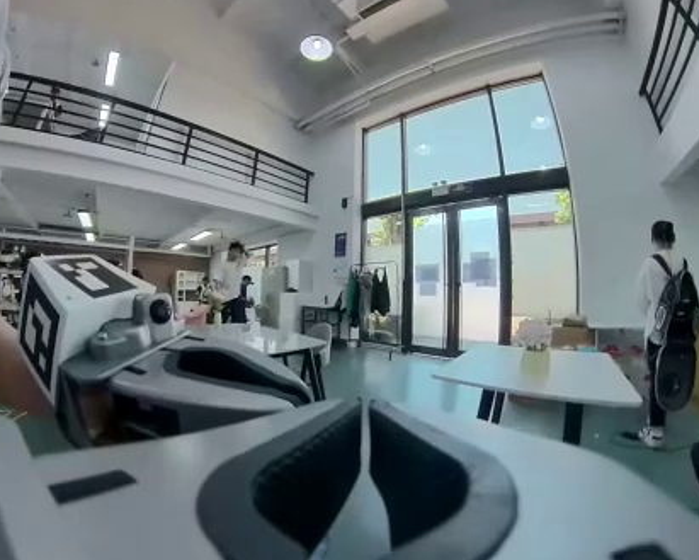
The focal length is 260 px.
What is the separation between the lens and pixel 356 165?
4.67m

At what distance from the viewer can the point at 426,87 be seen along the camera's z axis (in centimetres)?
364.1

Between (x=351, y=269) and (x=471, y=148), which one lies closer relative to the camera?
(x=471, y=148)

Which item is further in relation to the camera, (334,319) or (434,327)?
(334,319)

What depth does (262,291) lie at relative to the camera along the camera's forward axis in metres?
5.61

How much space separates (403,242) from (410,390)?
2.51m

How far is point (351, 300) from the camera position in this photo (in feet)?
14.15

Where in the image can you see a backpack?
(669, 327)

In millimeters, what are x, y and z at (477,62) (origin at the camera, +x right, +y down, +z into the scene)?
(2000, -3546, 3091)

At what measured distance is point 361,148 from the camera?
4.76m

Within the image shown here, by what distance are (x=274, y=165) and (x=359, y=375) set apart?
12.896 feet

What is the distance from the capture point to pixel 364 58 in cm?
382.5

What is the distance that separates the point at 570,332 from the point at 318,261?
4285mm

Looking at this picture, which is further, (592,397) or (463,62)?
(463,62)

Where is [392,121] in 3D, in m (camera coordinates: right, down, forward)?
(0.784, -3.070, 4.445)

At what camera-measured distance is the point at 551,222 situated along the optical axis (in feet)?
9.43

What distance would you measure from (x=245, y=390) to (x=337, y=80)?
5.92 m

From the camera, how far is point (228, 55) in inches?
131.37
